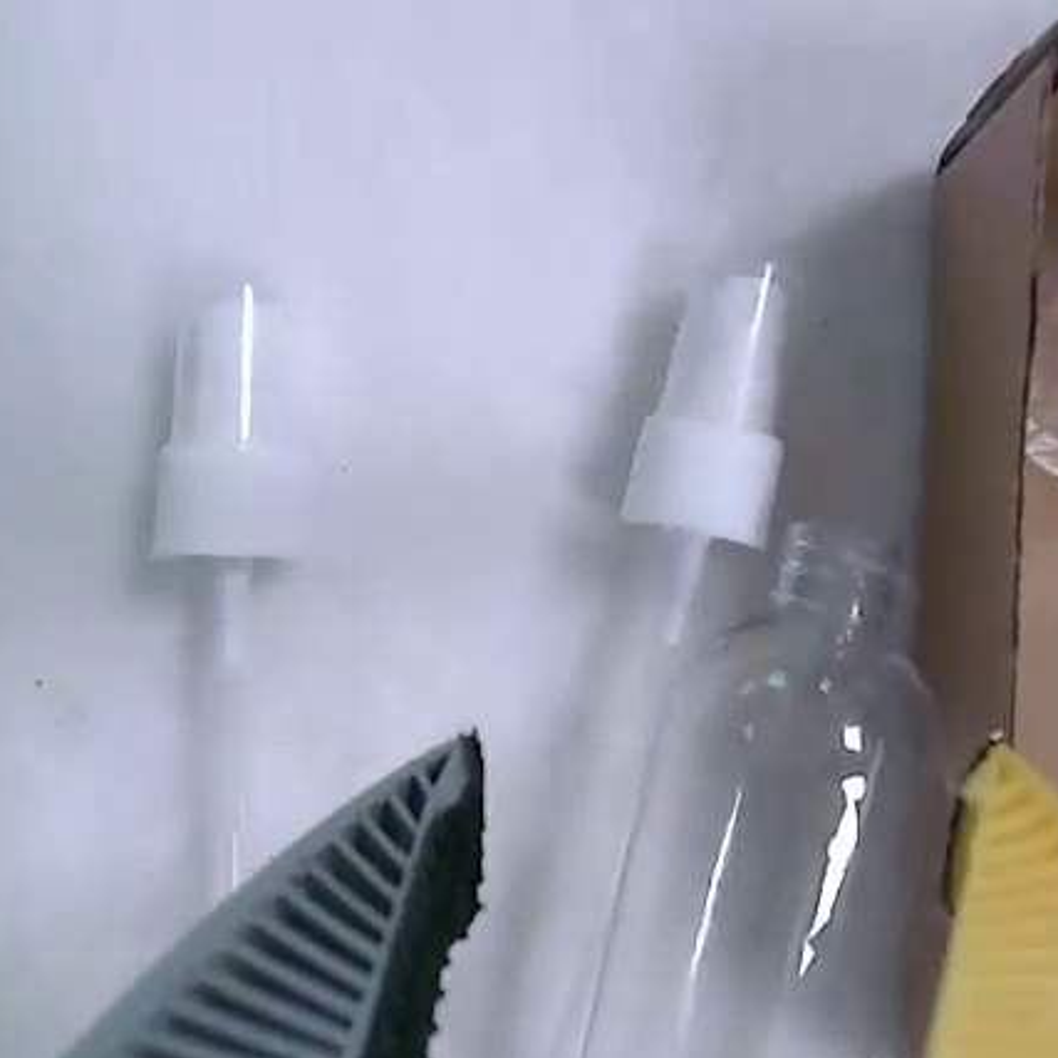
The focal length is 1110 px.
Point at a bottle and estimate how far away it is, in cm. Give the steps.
Location: (786, 749)
Opposite edges: (627, 844), (907, 905)
Size in pixels = sqrt((907 - 627)**2 + (905 - 844)**2) = 287 px
True size ~ 4.9 cm
Distance from the camera = focal length * true size / size in pixels = 1110 * 4.9 / 287 = 19.0 cm
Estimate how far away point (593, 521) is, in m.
0.191
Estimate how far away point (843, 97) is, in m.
0.189
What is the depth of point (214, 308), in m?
0.178
